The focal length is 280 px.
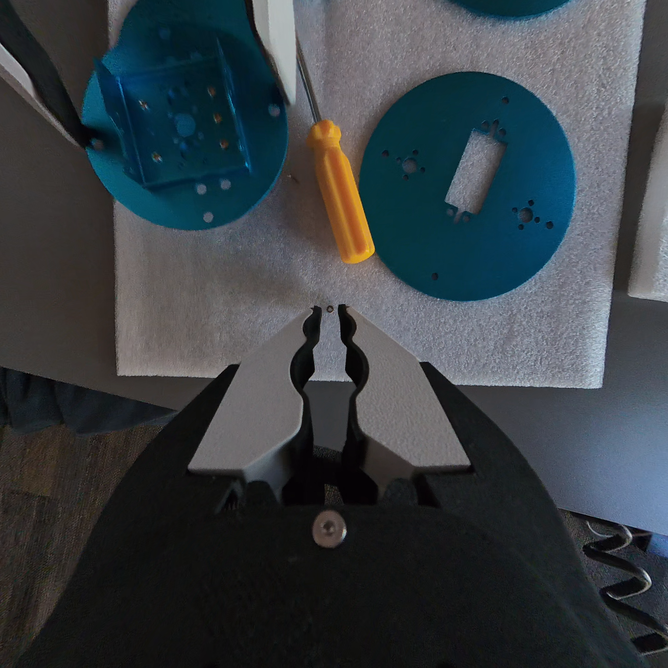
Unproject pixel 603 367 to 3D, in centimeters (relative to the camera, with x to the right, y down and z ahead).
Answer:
(16.4, 2.0, 17.0)

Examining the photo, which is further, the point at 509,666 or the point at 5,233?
the point at 5,233

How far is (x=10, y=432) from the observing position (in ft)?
2.81

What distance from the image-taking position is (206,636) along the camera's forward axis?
39 millimetres

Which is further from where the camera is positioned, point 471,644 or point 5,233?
point 5,233

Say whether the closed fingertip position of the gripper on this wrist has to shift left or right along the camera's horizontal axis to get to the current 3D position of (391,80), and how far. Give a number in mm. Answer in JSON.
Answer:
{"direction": "right", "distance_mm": 32}

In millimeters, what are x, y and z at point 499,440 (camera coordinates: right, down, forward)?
(41, 27, 70)

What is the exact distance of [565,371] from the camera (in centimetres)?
16.6

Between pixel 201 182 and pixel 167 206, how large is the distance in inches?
0.66

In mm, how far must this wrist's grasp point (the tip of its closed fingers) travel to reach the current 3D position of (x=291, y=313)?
23

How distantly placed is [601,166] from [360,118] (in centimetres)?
13.7

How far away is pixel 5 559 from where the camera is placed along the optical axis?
2.916 feet

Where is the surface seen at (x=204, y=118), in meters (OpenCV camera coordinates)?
(-0.051, -0.085, 0.111)

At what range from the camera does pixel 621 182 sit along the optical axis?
0.16 m

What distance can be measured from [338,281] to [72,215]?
147mm

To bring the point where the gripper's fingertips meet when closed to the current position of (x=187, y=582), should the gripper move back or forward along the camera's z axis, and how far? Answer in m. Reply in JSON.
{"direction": "back", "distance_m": 0.109}

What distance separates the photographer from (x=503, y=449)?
0.223ft

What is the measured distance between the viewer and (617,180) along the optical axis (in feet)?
0.52

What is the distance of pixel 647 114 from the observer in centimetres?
15.9

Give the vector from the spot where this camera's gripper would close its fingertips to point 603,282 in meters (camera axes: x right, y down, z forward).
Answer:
(0.157, -0.017, 0.009)

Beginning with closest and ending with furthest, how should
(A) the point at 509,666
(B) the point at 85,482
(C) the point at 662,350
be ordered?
1. (A) the point at 509,666
2. (C) the point at 662,350
3. (B) the point at 85,482

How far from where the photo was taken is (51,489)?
34.53 inches

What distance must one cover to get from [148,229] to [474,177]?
180 mm

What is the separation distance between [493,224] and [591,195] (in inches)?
2.35

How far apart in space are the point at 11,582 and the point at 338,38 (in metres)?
1.59

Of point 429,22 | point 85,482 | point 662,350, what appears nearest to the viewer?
point 429,22
